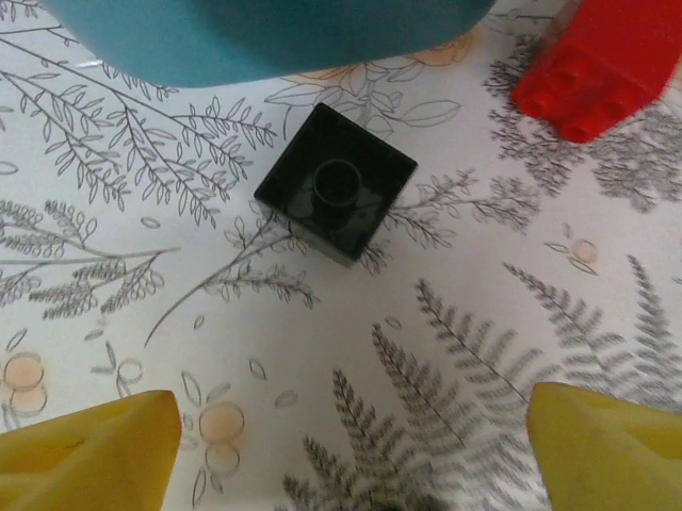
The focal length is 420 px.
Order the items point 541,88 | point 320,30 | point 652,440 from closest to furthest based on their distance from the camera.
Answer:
point 652,440 < point 320,30 < point 541,88

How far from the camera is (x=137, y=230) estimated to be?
12.5 centimetres

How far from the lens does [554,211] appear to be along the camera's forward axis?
0.136m

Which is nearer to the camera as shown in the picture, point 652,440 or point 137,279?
point 652,440

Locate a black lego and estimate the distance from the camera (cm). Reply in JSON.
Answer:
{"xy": [336, 197], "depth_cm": 11.2}

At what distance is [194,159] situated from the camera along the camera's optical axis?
0.425ft

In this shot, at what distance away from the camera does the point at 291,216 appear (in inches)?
4.15

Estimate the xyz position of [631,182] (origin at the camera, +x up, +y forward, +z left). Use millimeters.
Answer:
(25, 140, -98)

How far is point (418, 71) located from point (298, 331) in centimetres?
9.5

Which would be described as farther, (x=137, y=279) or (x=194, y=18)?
(x=137, y=279)

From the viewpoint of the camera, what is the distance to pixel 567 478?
0.257 feet

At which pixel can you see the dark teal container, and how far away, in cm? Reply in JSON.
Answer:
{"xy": [266, 38], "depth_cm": 10.4}

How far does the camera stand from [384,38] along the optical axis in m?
0.117

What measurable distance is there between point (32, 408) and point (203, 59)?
10.8 cm

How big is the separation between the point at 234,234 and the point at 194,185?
20 millimetres

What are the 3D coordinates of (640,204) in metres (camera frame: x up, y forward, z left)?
(0.017, 0.139, -0.100)

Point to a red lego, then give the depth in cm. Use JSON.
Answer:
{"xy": [601, 70], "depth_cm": 11.2}

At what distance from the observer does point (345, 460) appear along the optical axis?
0.120 meters

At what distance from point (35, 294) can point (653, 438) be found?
15.3 cm

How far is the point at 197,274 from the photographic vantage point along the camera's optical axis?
0.125 meters
